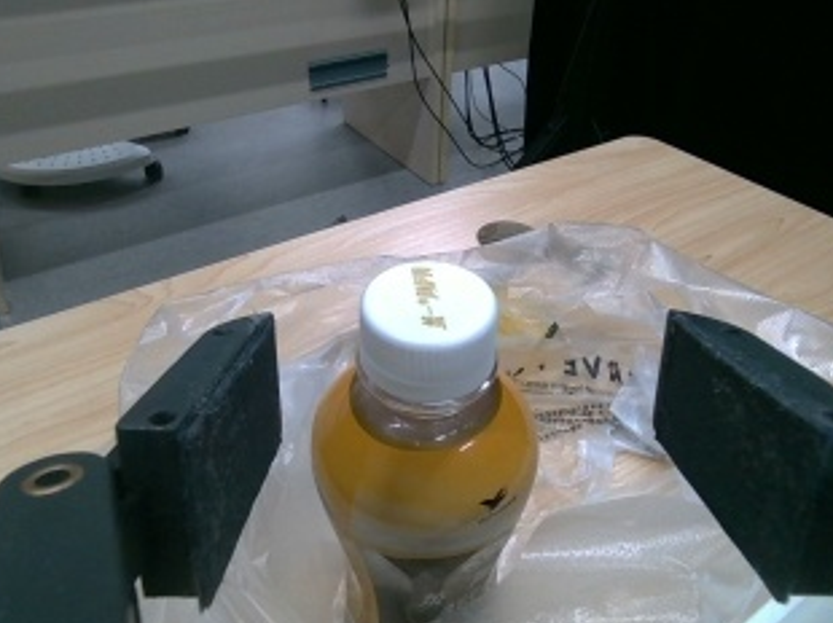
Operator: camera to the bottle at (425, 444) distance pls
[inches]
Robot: about 5.1 inches
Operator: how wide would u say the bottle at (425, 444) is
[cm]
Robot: about 5.3 centimeters
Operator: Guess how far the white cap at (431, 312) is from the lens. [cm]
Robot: about 12.1 centimeters
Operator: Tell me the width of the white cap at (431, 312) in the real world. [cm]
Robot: about 2.7 centimeters
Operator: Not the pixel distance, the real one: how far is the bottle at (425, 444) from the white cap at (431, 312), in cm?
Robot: about 3.0 centimeters
